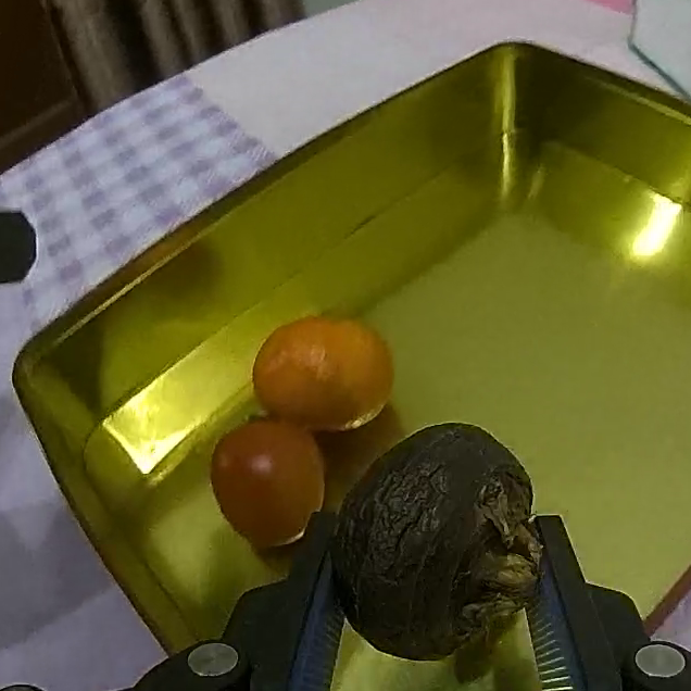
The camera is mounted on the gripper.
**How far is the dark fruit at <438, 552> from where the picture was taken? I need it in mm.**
97 mm or so.

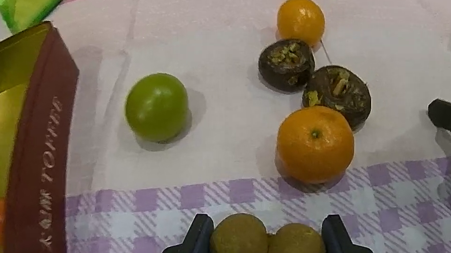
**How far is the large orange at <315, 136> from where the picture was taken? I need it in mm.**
132 mm or so.

